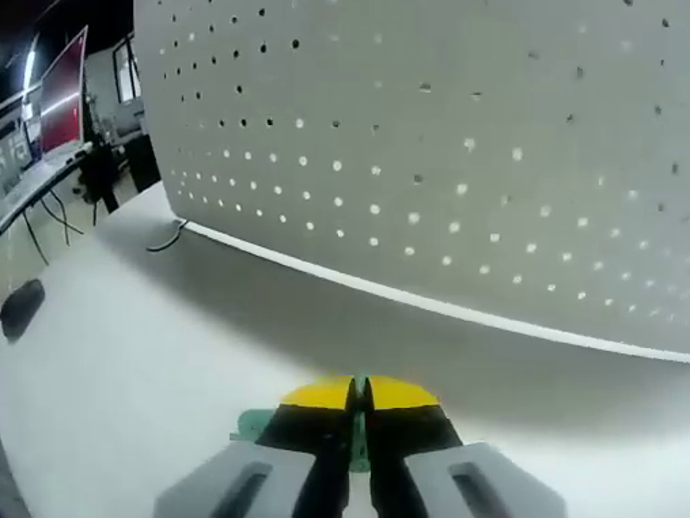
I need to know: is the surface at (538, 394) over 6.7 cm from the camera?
Yes.
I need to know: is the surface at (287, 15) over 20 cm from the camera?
No.
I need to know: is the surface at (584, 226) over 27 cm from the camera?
No.
